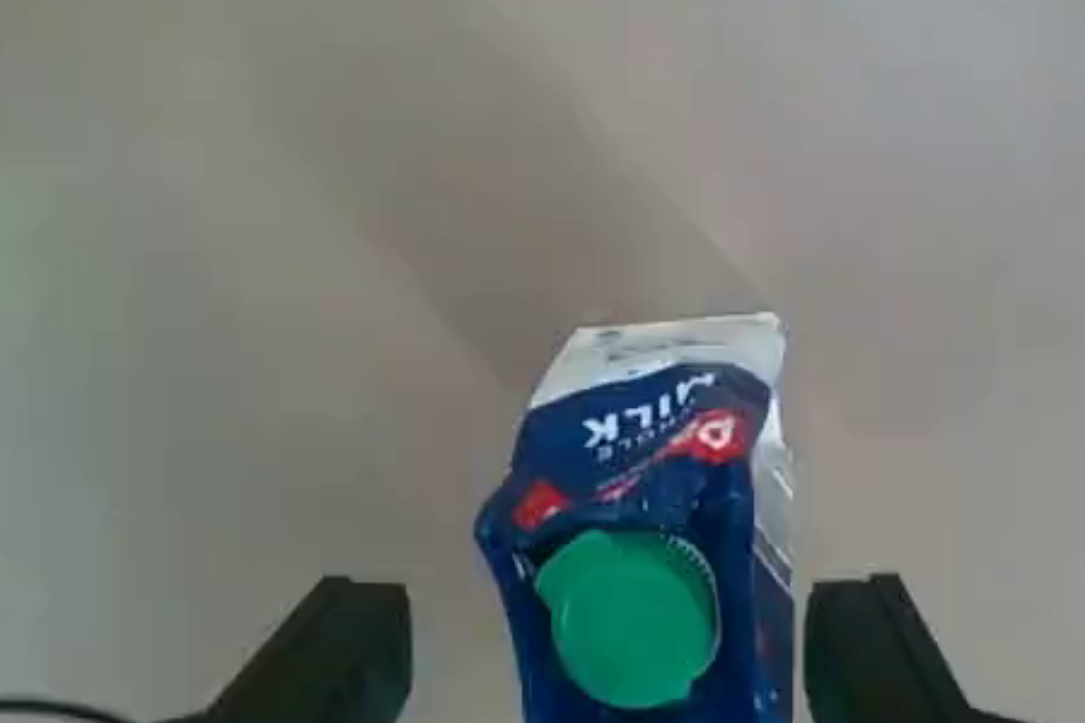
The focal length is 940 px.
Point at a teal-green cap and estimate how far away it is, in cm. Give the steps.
Pixel: (627, 596)
Opposite edges: (628, 533), (628, 707)
Apparent span = 707 - 533 = 174 px
Real span ≈ 3.3 cm
Depth = focal length * real span / apparent span = 940 * 3.3 / 174 = 17.8 cm
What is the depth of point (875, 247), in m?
0.344
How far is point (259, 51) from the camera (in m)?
0.340
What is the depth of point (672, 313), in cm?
35.4
